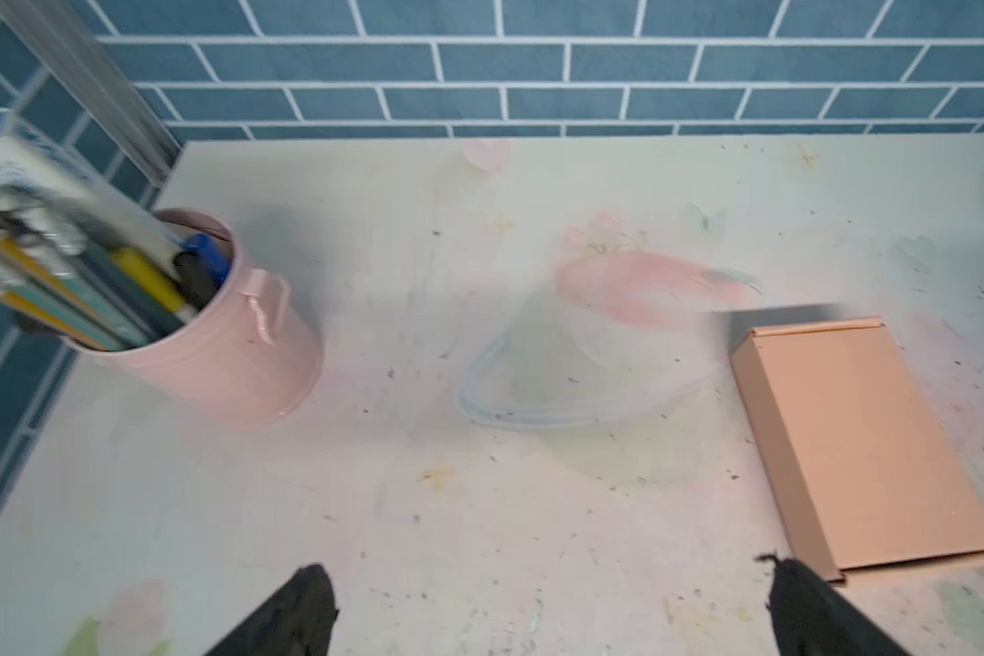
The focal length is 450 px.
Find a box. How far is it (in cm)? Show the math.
Position in the image: (881, 511)
Opposite edges: (769, 481), (940, 425)
Apparent span = √((940 − 769)² + (481 − 425)²) = 180 px
Real span ≈ 11.5 cm
Distance = focal length × real span ÷ apparent span = 450 × 11.5 ÷ 180 = 28.8 cm
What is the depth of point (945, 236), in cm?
43.2
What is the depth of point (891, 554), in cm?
26.0
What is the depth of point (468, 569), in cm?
29.2
